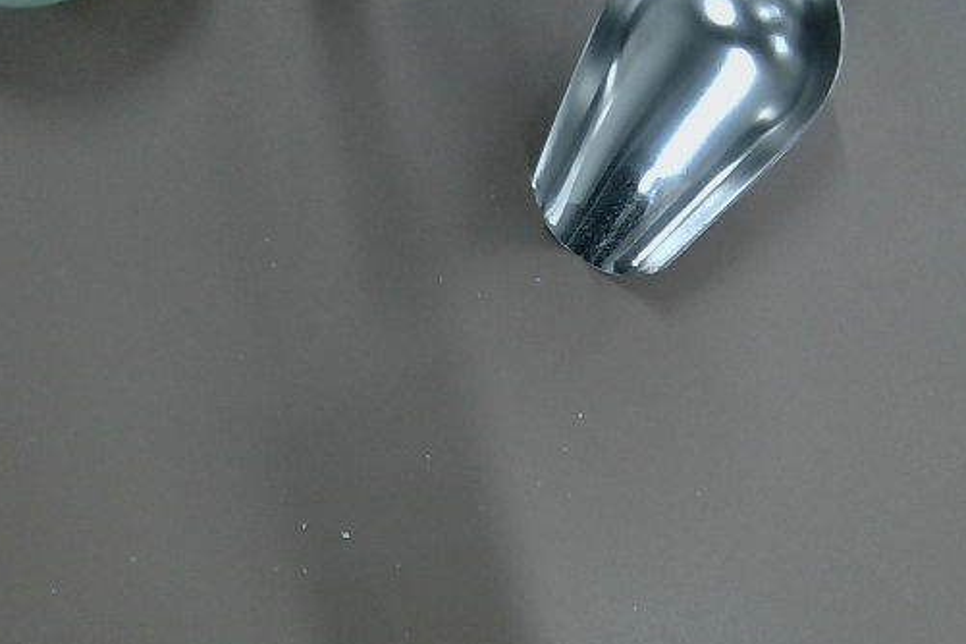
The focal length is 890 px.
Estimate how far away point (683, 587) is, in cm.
38.7
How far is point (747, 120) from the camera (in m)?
0.367
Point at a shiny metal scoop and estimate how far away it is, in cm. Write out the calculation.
Pixel: (706, 68)
Edge pixels: (603, 14), (808, 121)
Apparent size = √((808 - 603)² + (121 - 14)²) = 231 px
True size ≈ 9.4 cm
Depth = focal length · true size / apparent size = 890 · 9.4 / 231 = 36.2 cm
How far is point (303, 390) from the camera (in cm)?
40.5
